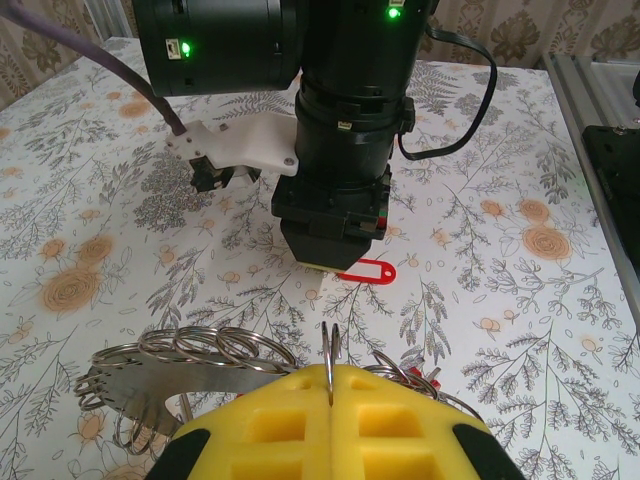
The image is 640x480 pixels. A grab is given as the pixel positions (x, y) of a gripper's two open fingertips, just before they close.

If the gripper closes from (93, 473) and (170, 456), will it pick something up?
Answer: No

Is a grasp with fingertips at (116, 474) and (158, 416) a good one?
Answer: Yes

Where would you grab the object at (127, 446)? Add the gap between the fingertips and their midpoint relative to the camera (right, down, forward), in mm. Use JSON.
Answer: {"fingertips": [[95, 451], [169, 430]], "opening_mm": 43, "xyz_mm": [-114, 121, 232]}

